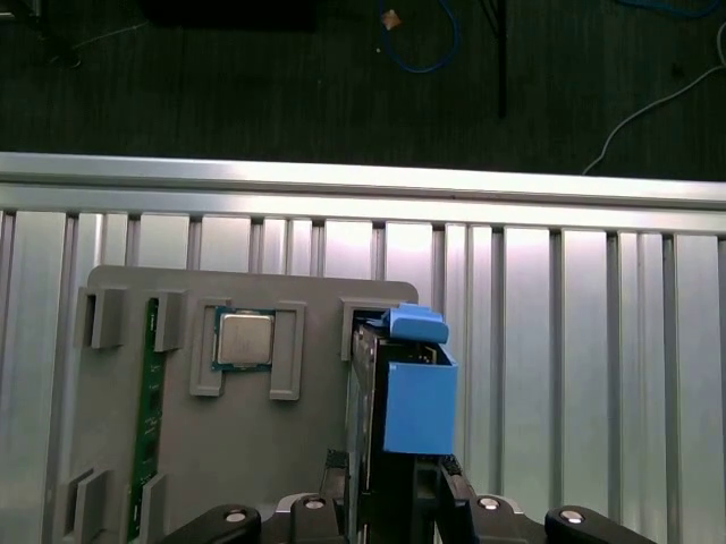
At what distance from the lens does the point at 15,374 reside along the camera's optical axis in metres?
0.274

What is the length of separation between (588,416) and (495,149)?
96.9cm

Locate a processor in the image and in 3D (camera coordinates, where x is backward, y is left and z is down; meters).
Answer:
(242,338), at (-0.265, 0.072, 0.036)

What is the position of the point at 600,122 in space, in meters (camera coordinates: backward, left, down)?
(-1.167, -0.623, -0.405)

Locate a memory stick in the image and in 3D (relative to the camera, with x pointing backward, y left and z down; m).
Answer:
[146, 432], at (-0.252, 0.123, 0.088)

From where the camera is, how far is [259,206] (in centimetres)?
28.9

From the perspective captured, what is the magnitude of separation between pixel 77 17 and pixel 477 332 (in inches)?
52.70

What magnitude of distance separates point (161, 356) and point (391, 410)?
0.189 meters

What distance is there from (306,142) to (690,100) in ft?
3.374

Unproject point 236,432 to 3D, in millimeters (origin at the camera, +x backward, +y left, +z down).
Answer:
(-270, 77, 94)

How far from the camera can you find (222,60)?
1.125m

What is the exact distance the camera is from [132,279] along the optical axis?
0.898 ft

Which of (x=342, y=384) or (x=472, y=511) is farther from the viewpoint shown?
(x=342, y=384)

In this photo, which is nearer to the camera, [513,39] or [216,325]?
[216,325]

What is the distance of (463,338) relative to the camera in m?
0.290

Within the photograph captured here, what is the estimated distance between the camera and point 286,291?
27.8 cm

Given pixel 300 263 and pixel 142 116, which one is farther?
pixel 142 116

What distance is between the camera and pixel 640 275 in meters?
0.299

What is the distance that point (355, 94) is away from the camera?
1134 mm
